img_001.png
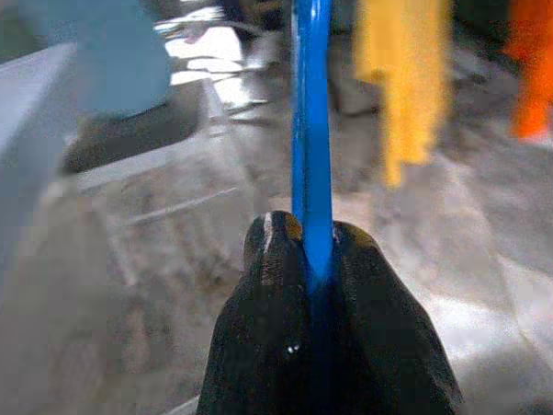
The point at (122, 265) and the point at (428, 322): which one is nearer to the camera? point at (428, 322)
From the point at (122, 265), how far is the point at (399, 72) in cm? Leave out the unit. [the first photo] 83.6
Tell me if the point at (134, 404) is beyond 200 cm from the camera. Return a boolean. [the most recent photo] false
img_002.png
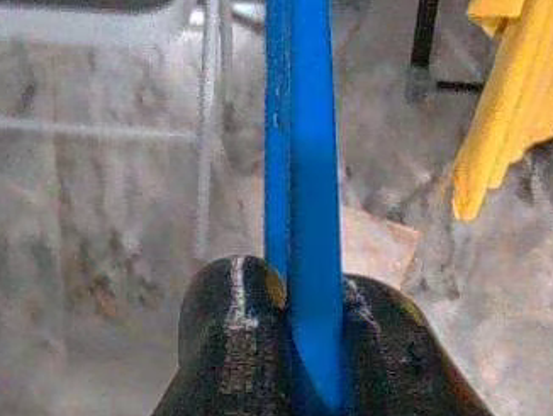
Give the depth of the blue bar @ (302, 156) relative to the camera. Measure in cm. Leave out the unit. 8.2
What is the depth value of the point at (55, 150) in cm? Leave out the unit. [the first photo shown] 33.0
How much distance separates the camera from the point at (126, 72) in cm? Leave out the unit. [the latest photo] 130.0
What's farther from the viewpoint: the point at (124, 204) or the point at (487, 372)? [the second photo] point at (124, 204)
